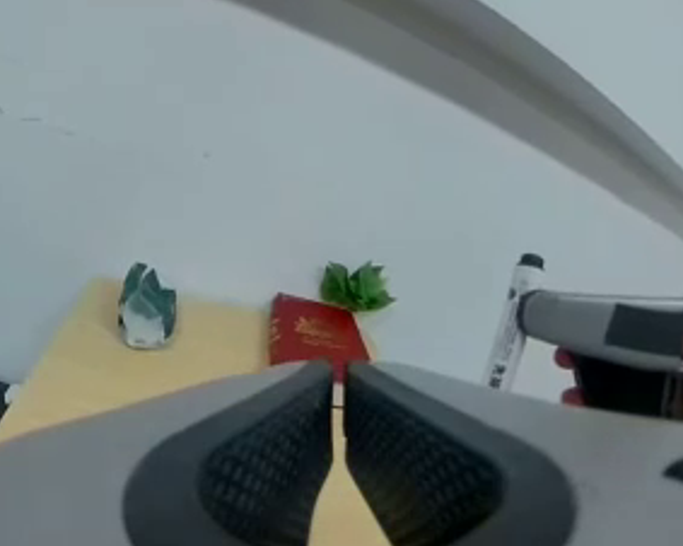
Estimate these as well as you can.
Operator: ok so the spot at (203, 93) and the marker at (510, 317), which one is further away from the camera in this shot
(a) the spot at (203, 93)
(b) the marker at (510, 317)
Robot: a
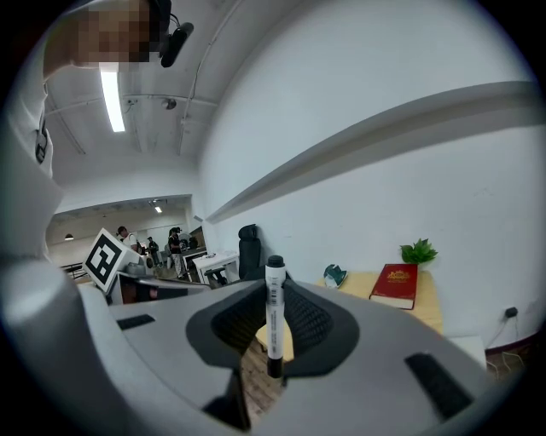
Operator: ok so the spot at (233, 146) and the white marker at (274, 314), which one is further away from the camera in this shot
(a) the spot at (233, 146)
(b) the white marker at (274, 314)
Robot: a
